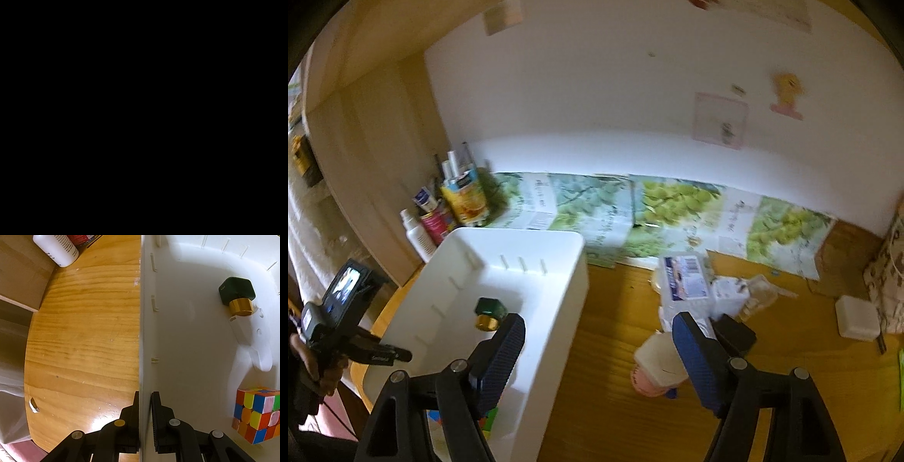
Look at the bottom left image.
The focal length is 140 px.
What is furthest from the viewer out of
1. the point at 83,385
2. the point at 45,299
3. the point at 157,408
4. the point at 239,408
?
the point at 45,299

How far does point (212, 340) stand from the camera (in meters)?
0.175

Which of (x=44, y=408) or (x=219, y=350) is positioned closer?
(x=219, y=350)

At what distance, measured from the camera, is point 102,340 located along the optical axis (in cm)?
20.3

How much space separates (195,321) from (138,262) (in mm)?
141

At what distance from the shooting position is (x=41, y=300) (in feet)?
0.742

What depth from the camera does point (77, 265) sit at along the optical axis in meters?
0.225

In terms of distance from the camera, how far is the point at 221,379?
6.57 inches

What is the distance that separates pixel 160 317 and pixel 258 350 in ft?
0.524

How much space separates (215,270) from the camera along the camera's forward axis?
18.3cm

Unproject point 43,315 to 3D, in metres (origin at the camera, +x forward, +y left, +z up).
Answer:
(0.224, 0.194, 0.071)

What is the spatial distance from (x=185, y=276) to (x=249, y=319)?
0.389 ft

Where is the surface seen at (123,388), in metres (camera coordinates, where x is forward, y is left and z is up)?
(0.192, 0.024, -0.057)

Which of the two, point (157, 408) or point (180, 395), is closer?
point (157, 408)

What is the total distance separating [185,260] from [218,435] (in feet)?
0.798

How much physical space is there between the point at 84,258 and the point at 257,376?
15.22 inches

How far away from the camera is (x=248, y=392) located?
0.128 m

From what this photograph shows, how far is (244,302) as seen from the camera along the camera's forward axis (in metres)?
0.139

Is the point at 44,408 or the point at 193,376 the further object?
the point at 44,408

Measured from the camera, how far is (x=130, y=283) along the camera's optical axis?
206 mm

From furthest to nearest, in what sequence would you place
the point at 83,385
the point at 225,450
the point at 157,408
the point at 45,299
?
the point at 45,299 → the point at 83,385 → the point at 157,408 → the point at 225,450

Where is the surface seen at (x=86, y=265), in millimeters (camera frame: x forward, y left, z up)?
(222, 105, 165)

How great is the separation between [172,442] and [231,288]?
185 mm
